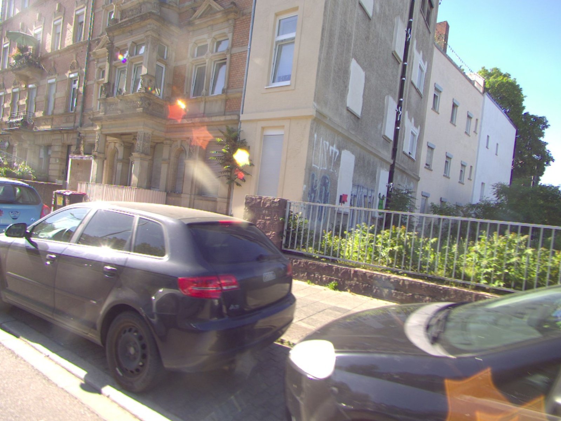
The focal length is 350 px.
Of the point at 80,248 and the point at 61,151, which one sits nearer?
the point at 80,248

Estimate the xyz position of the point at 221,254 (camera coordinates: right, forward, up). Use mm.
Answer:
(-494, 2911, -356)

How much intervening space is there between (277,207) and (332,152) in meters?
4.92

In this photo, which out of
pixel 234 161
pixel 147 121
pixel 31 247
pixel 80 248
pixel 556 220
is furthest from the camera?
pixel 556 220

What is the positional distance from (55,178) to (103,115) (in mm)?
7556

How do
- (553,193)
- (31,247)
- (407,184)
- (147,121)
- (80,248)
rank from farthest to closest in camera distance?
(553,193), (407,184), (147,121), (31,247), (80,248)

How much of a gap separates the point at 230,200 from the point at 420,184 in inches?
561

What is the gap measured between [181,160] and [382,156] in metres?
8.81

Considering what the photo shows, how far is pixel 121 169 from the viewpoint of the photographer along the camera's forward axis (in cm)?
1650

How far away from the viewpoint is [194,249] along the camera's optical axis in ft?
8.87

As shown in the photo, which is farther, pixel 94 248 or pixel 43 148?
pixel 43 148

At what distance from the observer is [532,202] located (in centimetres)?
2371

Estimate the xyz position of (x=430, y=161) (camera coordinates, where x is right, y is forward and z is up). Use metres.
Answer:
(9.90, 22.86, 3.08)

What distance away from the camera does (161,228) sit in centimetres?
288

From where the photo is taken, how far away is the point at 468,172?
1083 inches

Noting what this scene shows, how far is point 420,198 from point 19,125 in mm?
25703

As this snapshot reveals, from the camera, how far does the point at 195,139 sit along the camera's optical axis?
1356 centimetres

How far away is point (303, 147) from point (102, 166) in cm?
1009

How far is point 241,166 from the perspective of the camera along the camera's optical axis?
12.0m

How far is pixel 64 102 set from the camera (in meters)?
20.1

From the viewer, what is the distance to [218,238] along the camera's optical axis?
10.7ft

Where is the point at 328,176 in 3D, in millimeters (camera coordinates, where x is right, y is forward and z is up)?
(1608, 11741, 1087)
